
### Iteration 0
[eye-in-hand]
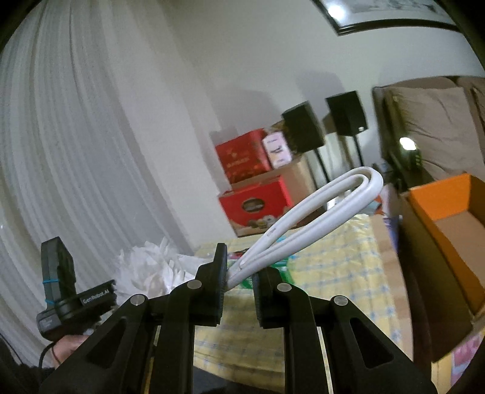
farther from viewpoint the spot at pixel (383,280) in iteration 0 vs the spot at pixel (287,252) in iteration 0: The spot at pixel (383,280) in iteration 0.

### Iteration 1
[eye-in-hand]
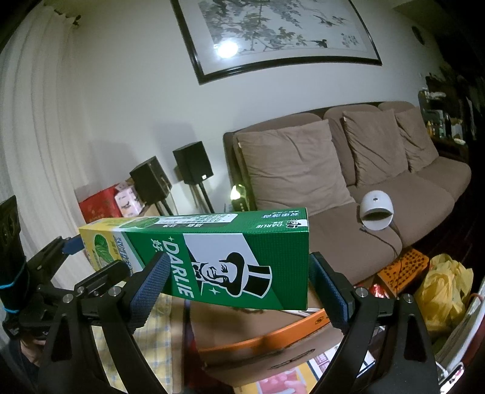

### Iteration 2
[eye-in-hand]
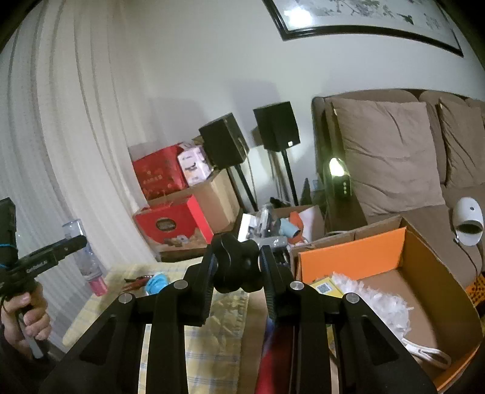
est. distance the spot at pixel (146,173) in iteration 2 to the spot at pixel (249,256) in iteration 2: 817 millimetres.
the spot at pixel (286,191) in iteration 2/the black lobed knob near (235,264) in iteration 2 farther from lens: The spot at pixel (286,191) in iteration 2.

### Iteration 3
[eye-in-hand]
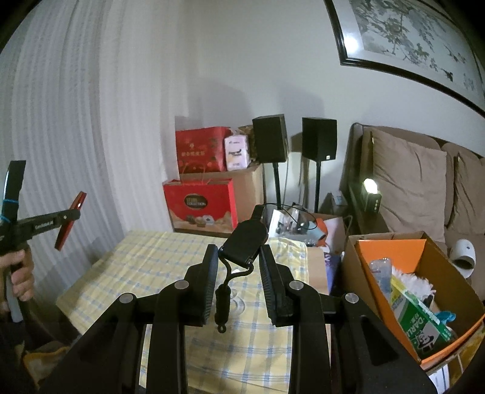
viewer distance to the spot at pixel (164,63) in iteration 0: 720 millimetres.
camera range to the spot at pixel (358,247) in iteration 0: 313 millimetres.
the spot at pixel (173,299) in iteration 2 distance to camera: 66 millimetres.
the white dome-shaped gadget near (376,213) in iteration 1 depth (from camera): 654 millimetres.
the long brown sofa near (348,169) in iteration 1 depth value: 975 millimetres.
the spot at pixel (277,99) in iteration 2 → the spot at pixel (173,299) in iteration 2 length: 1043 millimetres.
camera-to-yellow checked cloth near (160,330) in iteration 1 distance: 315 millimetres.
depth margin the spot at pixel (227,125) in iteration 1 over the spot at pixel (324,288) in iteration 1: 1043 millimetres.
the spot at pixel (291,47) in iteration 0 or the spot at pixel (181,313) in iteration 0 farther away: The spot at pixel (291,47) in iteration 0.
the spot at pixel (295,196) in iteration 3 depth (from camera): 1187 millimetres.
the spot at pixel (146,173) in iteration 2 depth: 784 millimetres.
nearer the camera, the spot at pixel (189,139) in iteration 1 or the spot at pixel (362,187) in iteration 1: The spot at pixel (362,187) in iteration 1.
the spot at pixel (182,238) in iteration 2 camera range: 813 millimetres.
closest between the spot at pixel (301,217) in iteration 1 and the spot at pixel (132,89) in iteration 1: The spot at pixel (301,217) in iteration 1.
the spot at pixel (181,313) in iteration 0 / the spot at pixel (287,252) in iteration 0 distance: 53 millimetres.
